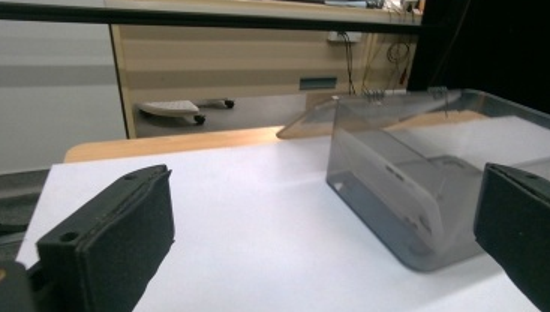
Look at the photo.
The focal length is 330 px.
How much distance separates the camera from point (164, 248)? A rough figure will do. 9 centimetres or so.
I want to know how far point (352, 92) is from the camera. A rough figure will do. Estimated at 176 centimetres.
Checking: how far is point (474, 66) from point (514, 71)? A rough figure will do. Roughly 16 centimetres.
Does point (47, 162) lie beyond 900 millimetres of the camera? yep
